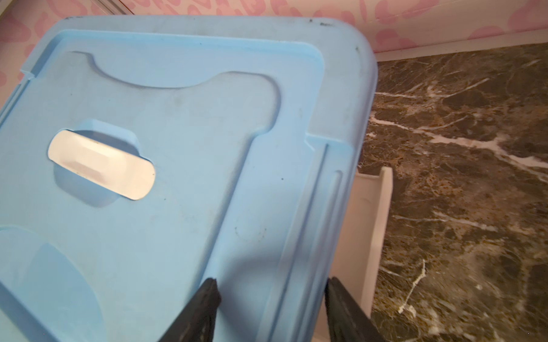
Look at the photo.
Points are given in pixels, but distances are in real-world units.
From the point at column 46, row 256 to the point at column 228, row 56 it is 170 millimetres.
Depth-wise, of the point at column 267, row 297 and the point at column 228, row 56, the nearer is the point at column 267, row 297.
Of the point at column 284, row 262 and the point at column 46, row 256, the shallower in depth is the point at column 284, row 262.
